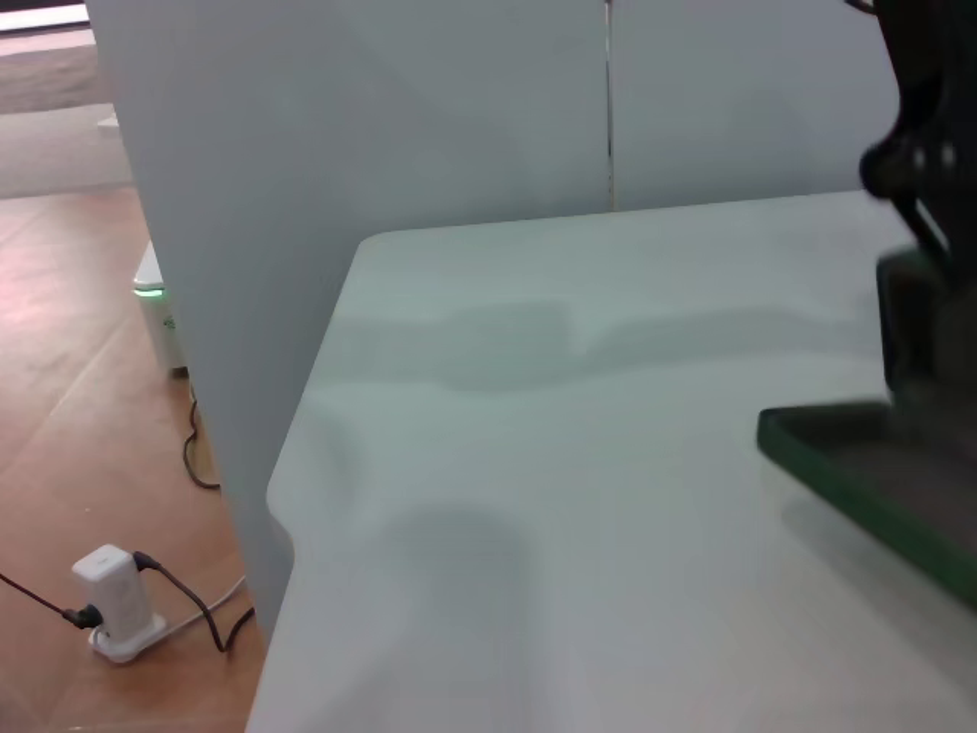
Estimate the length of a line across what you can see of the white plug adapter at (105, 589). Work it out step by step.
Actual span ~ 16.0 cm
Edge pixels: (88, 556), (138, 653)
Span in pixels = sqrt((138 - 88)**2 + (653 - 556)**2) = 109 px
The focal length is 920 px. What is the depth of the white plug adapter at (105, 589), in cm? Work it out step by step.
Depth = focal length * actual span / span in pixels = 920 * 16.0 / 109 = 135.0 cm
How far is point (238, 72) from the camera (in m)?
0.701
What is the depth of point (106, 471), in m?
1.814
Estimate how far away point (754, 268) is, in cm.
64.6
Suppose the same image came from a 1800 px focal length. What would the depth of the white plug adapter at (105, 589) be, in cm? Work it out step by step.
Depth = focal length * actual span / span in pixels = 1800 * 16.0 / 109 = 264.2 cm
